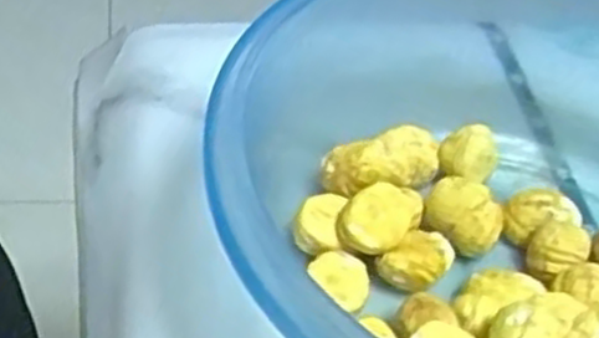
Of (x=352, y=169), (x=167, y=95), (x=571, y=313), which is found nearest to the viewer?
(x=571, y=313)

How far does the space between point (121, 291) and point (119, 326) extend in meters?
0.014

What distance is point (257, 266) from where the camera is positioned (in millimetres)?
249

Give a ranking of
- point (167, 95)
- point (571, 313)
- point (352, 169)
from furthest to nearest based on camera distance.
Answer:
point (167, 95), point (352, 169), point (571, 313)

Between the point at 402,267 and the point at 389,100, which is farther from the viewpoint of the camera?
the point at 389,100

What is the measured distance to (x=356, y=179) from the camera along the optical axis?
0.352m

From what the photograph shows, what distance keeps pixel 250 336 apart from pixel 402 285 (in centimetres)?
5.8

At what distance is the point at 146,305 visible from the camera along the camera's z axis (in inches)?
13.06

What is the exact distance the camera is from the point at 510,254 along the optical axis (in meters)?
0.361

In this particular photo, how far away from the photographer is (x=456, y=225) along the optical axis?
1.135 feet

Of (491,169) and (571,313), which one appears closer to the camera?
(571,313)

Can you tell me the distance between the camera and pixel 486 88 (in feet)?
1.385

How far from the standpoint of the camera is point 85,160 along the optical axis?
400 mm

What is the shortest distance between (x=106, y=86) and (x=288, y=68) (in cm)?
8.5

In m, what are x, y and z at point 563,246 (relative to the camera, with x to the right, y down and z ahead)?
(0.093, 0.028, 0.341)

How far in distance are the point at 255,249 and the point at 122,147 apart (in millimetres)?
158

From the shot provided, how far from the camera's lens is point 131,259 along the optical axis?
0.347 m

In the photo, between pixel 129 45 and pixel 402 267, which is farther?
pixel 129 45

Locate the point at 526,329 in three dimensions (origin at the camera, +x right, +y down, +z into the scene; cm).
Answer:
(6.8, 4.9, 28.8)

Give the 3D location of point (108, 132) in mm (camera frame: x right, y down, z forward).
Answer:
(-83, -16, 402)

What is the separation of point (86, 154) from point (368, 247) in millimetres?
141

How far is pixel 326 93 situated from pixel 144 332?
0.510 feet

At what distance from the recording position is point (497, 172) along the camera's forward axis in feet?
1.298
